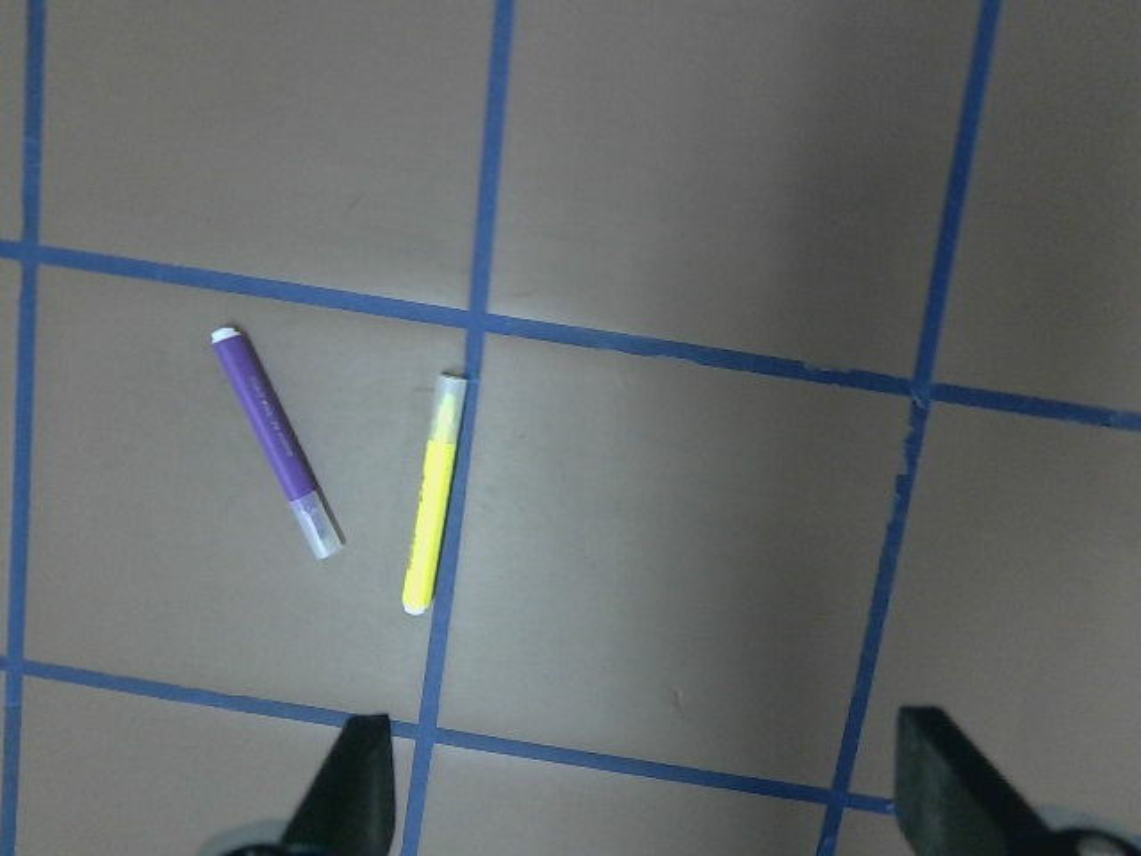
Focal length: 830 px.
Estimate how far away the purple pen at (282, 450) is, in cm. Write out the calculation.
Actual size ≈ 13.5 cm
Edge pixels: (223, 326), (332, 552)
Size in pixels = sqrt((332 - 223)^2 + (552 - 326)^2) = 251 px
Distance from the camera = focal length * actual size / size in pixels = 830 * 13.5 / 251 = 44.6 cm
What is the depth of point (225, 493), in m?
0.459
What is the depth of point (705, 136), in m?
0.424
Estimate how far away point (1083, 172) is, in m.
0.423
